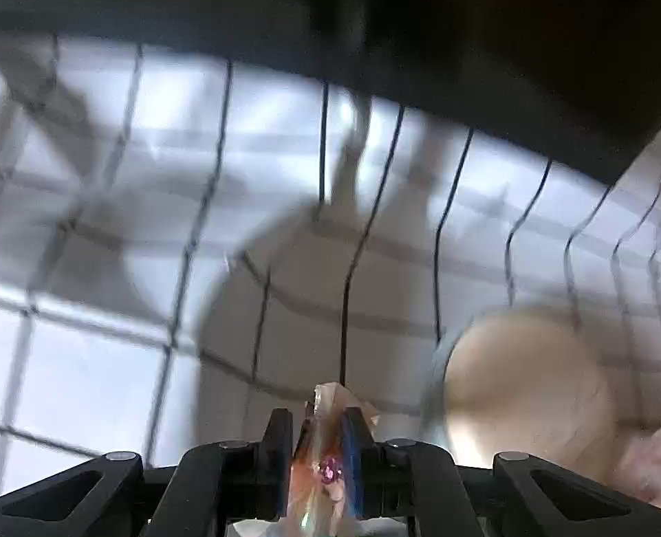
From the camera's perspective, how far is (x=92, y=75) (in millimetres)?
193

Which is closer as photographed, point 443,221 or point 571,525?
point 571,525

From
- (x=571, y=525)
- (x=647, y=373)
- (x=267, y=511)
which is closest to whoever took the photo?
(x=571, y=525)

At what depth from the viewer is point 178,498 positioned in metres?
0.074

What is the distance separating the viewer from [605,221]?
279mm

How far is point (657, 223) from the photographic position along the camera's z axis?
0.303 metres

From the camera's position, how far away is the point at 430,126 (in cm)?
22.1

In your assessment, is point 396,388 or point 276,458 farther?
point 396,388

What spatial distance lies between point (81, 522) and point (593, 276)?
0.267 metres

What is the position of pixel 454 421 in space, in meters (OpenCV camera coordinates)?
(0.049, 0.060, 0.194)

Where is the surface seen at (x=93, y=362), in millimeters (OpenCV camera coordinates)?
(-79, 31, 158)

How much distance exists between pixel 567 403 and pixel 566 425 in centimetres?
1.1

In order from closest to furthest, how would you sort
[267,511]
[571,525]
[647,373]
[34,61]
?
[571,525] < [267,511] < [34,61] < [647,373]

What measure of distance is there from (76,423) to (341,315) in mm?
106

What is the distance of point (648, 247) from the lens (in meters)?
0.288

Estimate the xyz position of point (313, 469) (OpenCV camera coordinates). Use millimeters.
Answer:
(-4, 51, 123)

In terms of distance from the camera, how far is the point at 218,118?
0.208 m

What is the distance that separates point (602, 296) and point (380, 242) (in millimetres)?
135

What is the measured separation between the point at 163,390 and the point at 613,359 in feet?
0.716

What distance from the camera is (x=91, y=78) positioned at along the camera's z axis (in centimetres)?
19.4

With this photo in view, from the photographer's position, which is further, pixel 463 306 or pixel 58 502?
pixel 463 306

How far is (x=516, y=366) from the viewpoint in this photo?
0.214m

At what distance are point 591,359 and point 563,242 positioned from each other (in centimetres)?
6.5
